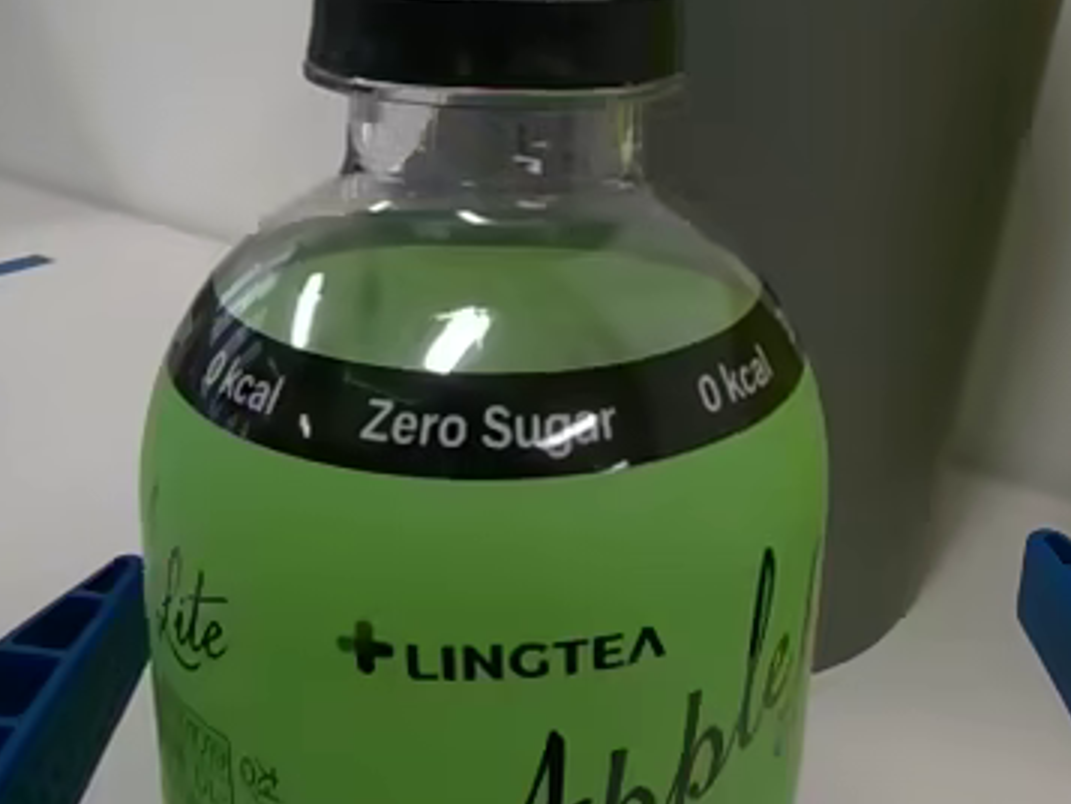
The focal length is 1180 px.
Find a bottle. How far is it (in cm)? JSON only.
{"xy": [490, 625], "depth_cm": 8.2}
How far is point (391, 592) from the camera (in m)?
0.082
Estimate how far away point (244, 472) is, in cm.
8.6
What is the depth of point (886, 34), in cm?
24.6
